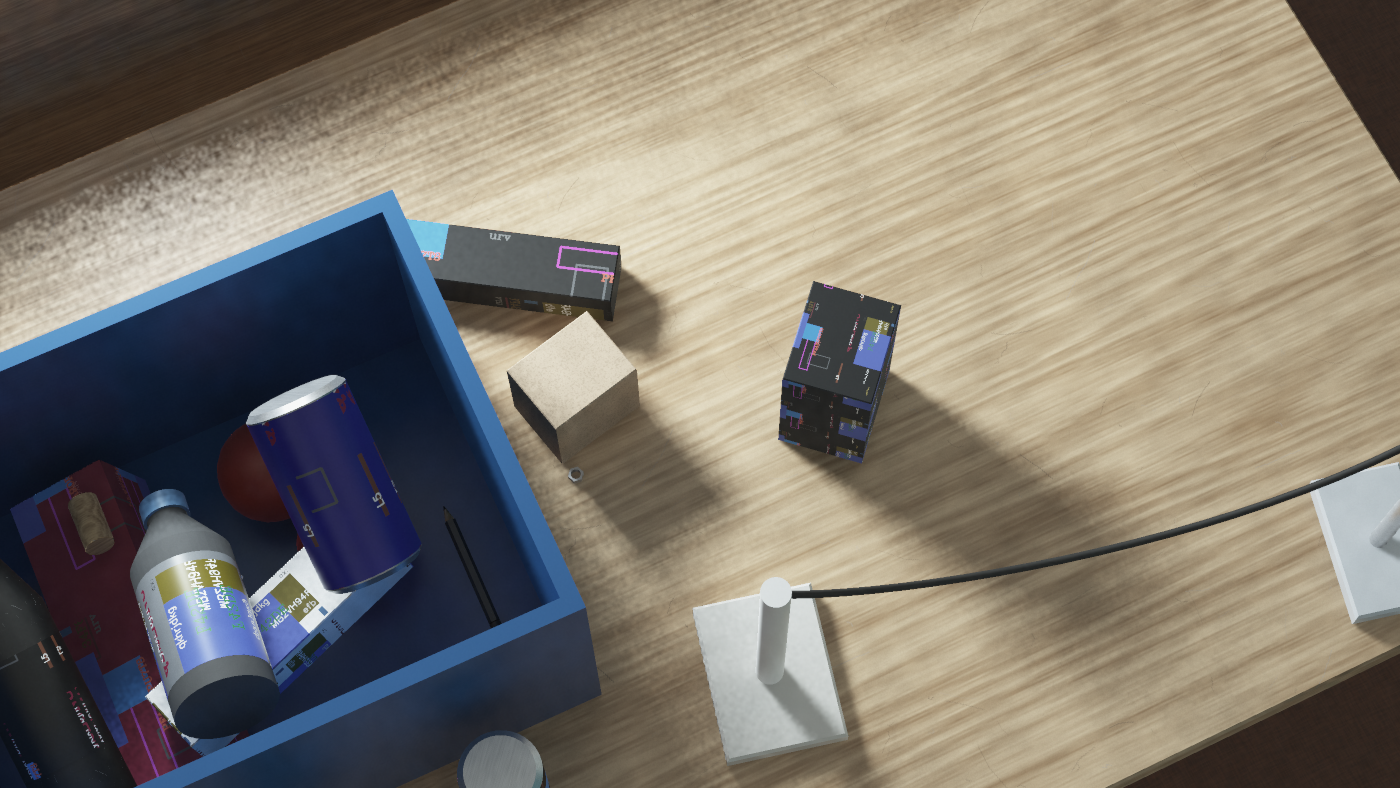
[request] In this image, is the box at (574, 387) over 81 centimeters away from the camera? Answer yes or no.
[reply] Yes
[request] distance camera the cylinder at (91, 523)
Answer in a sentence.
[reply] I'd estimate 164 centimeters.
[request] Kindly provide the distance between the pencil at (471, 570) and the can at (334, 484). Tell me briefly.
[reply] Roughly 22 centimeters.
